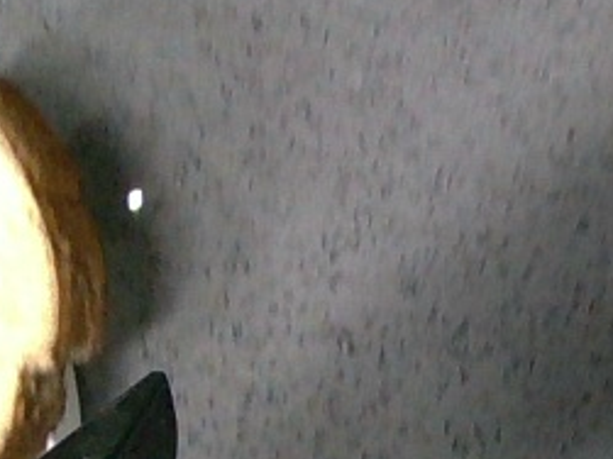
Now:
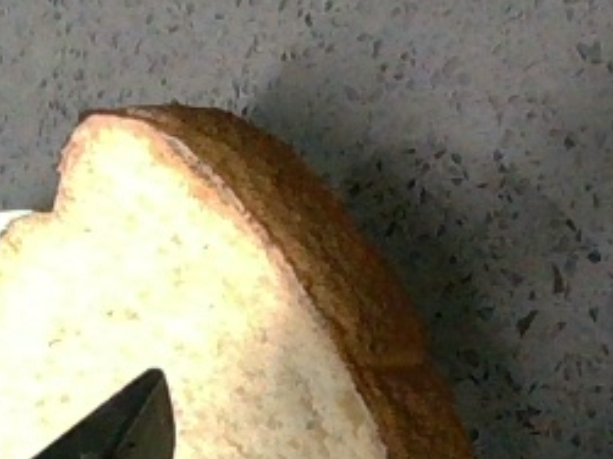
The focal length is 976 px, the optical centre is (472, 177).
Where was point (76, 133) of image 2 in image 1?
out of view
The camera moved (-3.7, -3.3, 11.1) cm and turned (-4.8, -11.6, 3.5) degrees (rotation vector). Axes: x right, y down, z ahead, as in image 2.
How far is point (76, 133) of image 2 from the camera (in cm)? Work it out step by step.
Match in image 1: out of view, so can't triangulate
Depth ≈ 14.3 cm
